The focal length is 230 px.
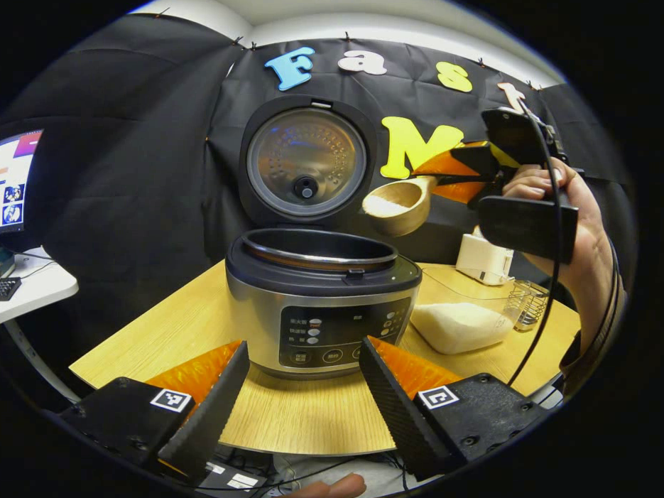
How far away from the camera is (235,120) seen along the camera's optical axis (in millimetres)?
701

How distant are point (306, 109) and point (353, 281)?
27.9 centimetres

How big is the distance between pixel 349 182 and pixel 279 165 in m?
0.11

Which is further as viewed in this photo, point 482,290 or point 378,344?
point 482,290

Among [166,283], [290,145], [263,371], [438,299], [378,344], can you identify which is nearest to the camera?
[378,344]

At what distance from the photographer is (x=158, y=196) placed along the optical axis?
1.967 ft

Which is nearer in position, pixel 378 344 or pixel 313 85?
pixel 378 344

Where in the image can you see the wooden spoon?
[399,203]

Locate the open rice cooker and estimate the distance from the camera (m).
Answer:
(322, 304), 0.162 m

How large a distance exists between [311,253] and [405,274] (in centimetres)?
16.9

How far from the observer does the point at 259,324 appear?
169 mm

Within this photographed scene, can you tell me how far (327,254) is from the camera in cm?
34.2

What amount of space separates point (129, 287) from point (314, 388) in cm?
78.1

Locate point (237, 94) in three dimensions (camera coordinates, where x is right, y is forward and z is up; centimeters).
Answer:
(-36.8, 67.9, 75.0)

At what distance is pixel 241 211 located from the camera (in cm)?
78.4

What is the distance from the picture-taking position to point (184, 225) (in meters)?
0.70

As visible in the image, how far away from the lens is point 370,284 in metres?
0.17

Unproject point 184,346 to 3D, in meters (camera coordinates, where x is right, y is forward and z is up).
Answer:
(-0.184, 0.218, -0.142)

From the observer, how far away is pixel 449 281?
0.61 metres
